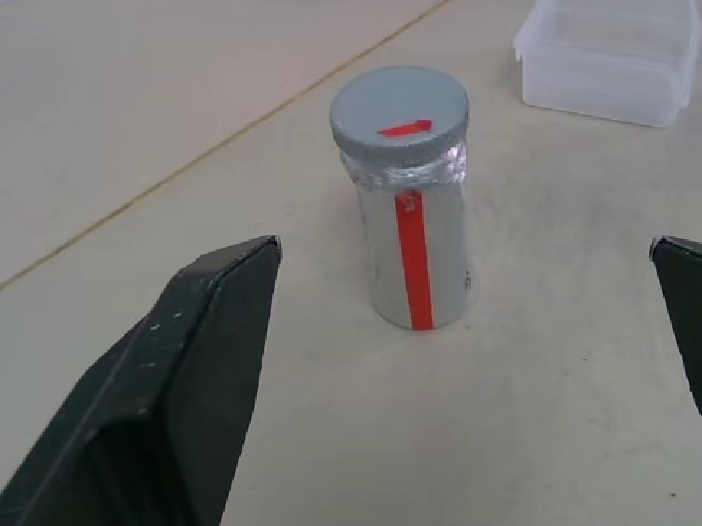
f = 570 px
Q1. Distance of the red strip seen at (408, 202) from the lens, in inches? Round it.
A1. Around 8 in.

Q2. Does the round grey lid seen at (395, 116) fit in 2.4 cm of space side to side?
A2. no

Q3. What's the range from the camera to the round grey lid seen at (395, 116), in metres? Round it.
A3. 0.19 m or so.

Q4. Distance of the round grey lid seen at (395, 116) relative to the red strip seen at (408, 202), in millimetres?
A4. Roughly 30 mm.

